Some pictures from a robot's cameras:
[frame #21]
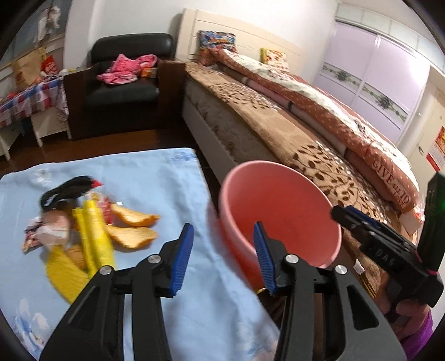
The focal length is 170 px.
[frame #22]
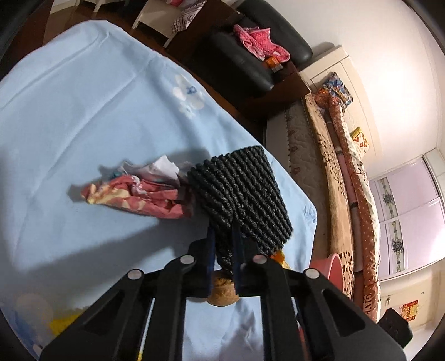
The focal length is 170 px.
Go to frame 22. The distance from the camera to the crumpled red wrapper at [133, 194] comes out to 10.5 cm.
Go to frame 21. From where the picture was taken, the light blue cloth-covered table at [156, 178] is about 27.5 cm away.
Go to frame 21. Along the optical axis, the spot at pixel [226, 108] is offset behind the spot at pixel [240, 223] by 28.3 cm.
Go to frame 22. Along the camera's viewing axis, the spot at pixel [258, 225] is 13.5 cm out.
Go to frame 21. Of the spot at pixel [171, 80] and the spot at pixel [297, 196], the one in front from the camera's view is the spot at pixel [297, 196].
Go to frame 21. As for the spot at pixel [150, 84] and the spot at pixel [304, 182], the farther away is the spot at pixel [150, 84].
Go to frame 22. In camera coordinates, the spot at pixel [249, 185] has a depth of 13.5 cm.
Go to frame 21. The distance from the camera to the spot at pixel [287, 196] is 35.6 cm.
